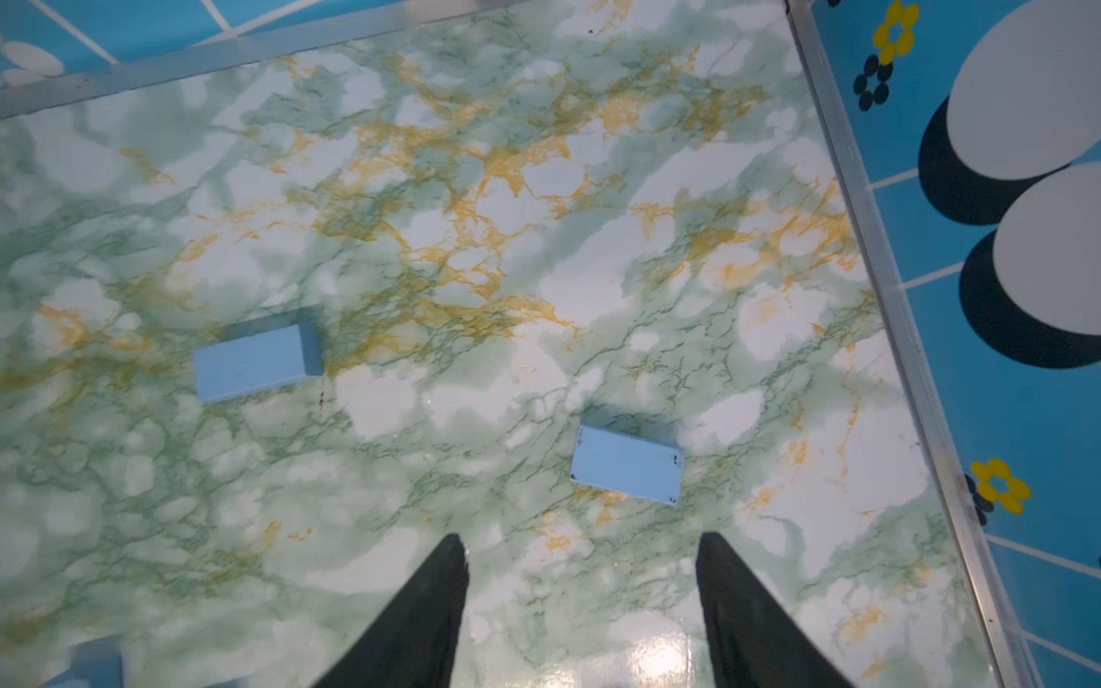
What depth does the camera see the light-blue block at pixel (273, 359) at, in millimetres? 215
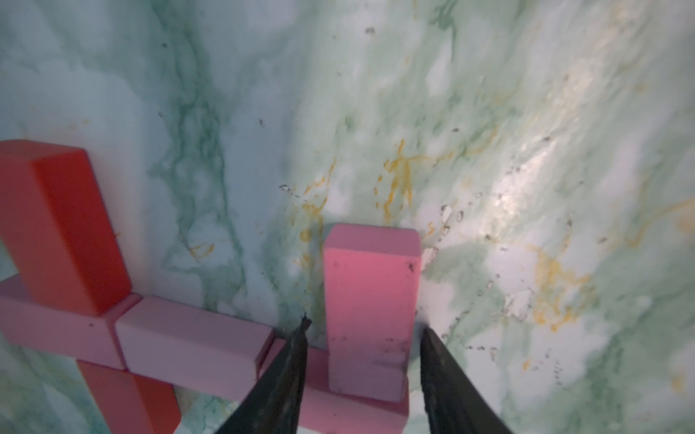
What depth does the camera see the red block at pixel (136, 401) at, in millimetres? 116
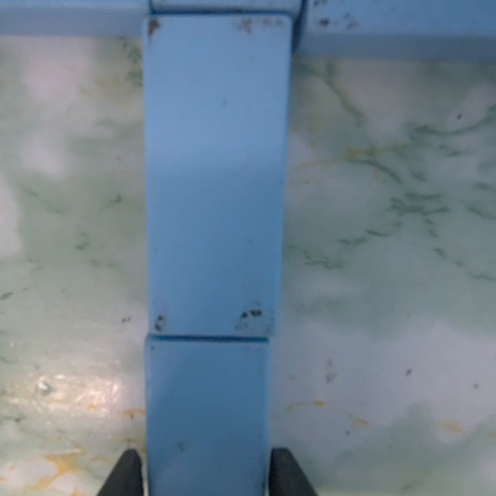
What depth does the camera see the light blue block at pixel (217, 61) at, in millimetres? 73
